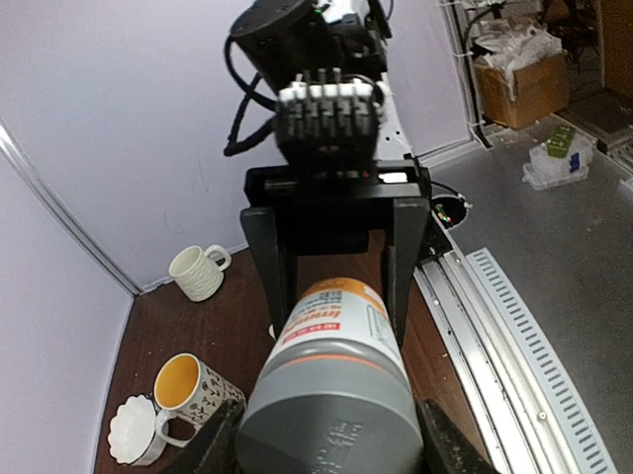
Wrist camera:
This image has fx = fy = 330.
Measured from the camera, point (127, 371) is 0.627 m away.
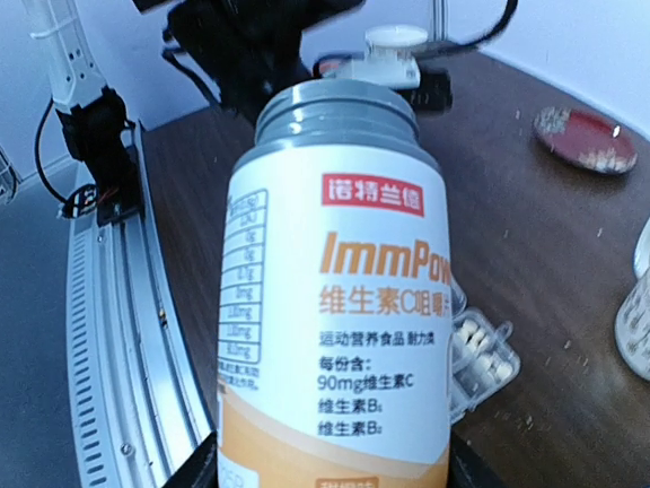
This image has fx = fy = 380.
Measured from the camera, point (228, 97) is 0.234 m away.
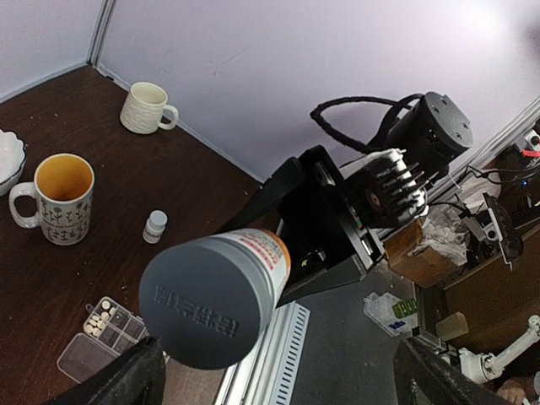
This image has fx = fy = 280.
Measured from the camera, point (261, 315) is 0.093 m away.
